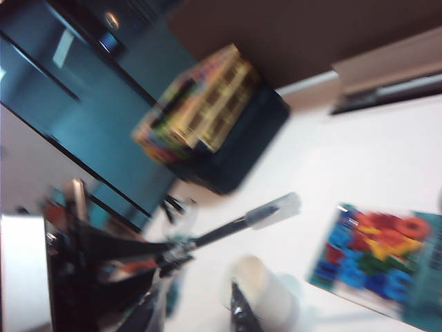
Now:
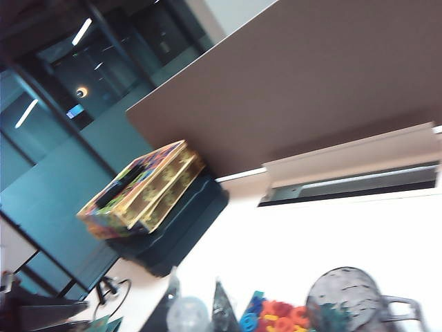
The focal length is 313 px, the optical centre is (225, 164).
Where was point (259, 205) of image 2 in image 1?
[331, 114]
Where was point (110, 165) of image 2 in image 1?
[151, 95]
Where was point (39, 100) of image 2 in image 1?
[74, 32]
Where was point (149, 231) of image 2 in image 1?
[212, 150]
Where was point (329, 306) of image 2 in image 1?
out of view
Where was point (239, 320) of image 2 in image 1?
[325, 233]
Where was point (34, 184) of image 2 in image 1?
[83, 119]
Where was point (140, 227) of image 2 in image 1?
[202, 146]
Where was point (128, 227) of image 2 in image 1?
[191, 147]
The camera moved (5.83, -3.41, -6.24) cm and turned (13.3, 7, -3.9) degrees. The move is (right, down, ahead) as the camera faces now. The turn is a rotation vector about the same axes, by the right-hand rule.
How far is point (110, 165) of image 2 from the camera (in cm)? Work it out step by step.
Match in image 1: (151, 95)
Lens distortion: small
Without the rotation = (151, 95) rotated by (-13.3, -7, 3.9) degrees = (114, 161)
Parallax in x = 114 - 110 = 4 px, too small to triangulate
Depth by eye ≈ 328.8 cm
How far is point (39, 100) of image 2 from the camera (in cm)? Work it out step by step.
Match in image 1: (74, 32)
Lens distortion: small
Without the rotation = (74, 32) rotated by (-13.3, -7, 3.9) degrees = (44, 95)
Parallax in x = 44 - 39 = 5 px, too small to triangulate
Depth by eye ≈ 311.0 cm
